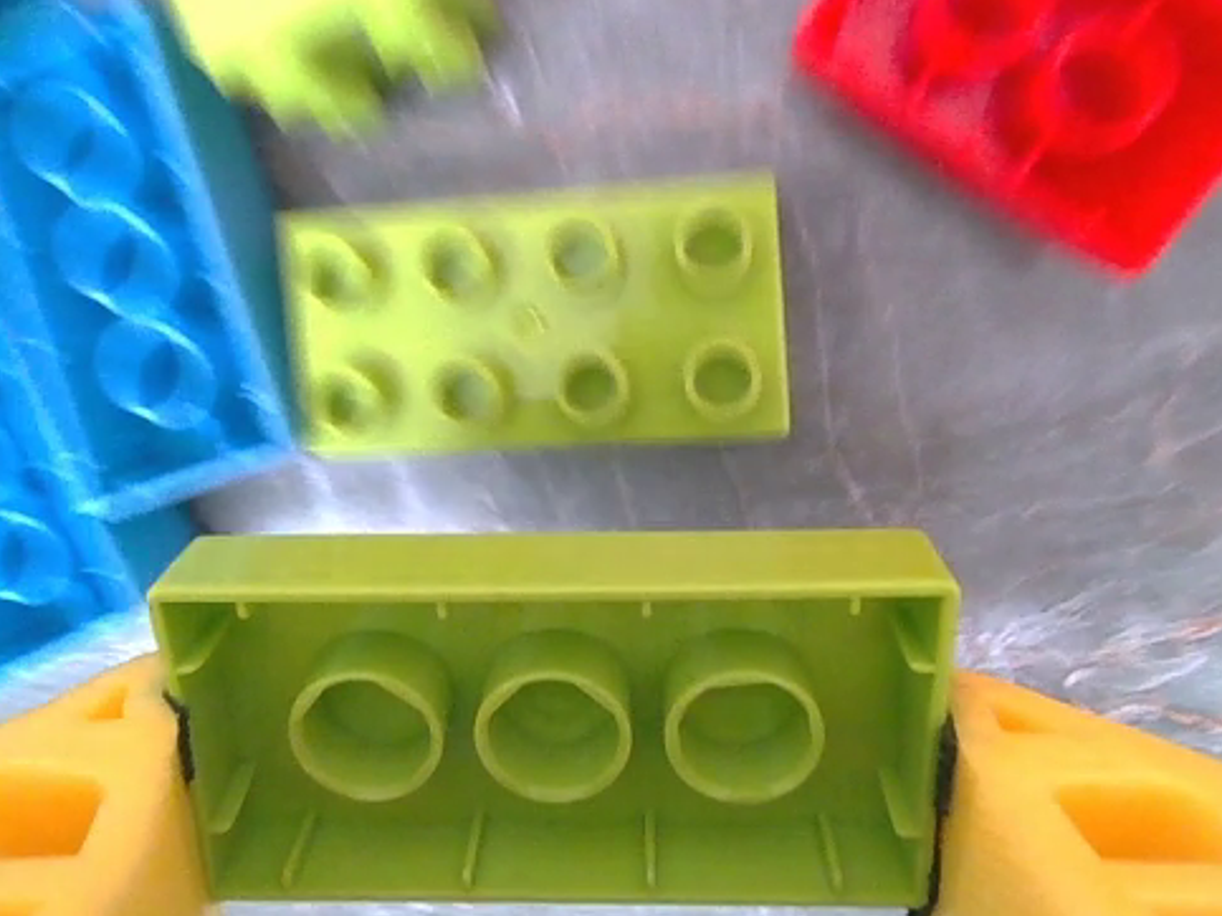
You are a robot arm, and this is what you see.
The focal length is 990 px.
Prompt: A caption banner slides in from one edge of the photo. From which edge, top or bottom, must it come to cover the blue brick at (110,175) before the lime green brick at (583,714)?
A. bottom
B. top
Response: B.

Prompt: To reach the blue brick at (110,175) from the image centre, should the gripper move away from or towards the image's left edge?
A. away from
B. towards
Response: B.

Prompt: If the image's left-right axis were kept as is, which side of the lime green brick at (583,714) would the blue brick at (110,175) be on: left or right?
A. right
B. left
Response: B.

